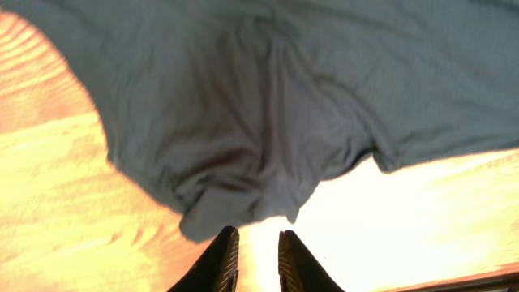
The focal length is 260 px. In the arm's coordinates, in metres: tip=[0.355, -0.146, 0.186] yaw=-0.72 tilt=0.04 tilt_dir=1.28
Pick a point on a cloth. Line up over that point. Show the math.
Cloth: at (251, 92)
Spot straight below the gripper: (263, 104)
Gap right in the picture ~ -0.013 m
Gap up in the picture ~ 0.013 m
Picture right, in the arm's axes = (cos(yaw), sin(yaw)) = (cos(-0.72), sin(-0.72)) = (0.752, -0.659)
Picture up, in the arm's axes = (-sin(yaw), cos(yaw)) = (0.659, 0.752)
Move = gap right * picture right + gap up * picture up = -0.013 * (0.752, -0.659) + 0.013 * (0.659, 0.752) = (-0.001, 0.018) m
Target = tip + move = (0.355, -0.146) + (-0.001, 0.018) = (0.354, -0.128) m
Distance to move = sqrt((-0.001)**2 + 0.018**2) = 0.018 m
Lined up before the move (within 0.02 m)? 0.018 < 0.02, so yes
